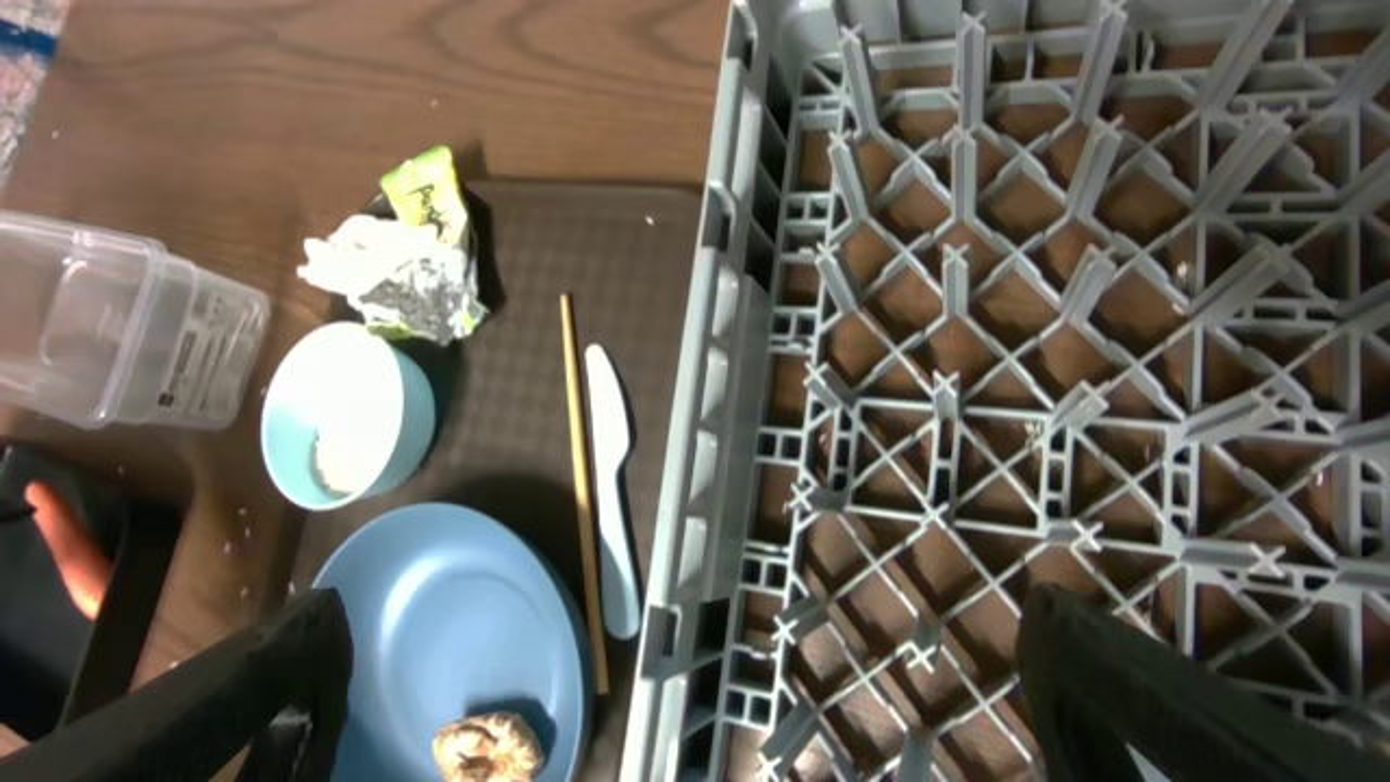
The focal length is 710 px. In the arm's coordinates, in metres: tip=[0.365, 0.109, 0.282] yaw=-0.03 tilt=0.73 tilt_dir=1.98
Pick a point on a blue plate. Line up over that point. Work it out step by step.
Blue plate: pixel (470, 648)
Going straight down, the gripper lands at: (889, 576)
Offset right in the image ≈ -0.251 m
Offset up in the image ≈ -0.050 m
Image right, in the arm's axes = (cos(yaw), sin(yaw)) = (cos(-0.03), sin(-0.03)) = (1.000, -0.030)
Image up, in the arm's axes = (-sin(yaw), cos(yaw)) = (0.030, 1.000)
Move = offset right · image right + offset up · image up = -0.251 · (1.000, -0.030) + (-0.050) · (0.030, 1.000) = (-0.253, -0.042) m
Goal = tip + move = (0.365, 0.109) + (-0.253, -0.042) = (0.112, 0.067) m
Distance to move = √((-0.253)² + (-0.042)²) = 0.256 m
Lined up to begin with (within 0.02 m)? 0.256 ≥ 0.02, so no
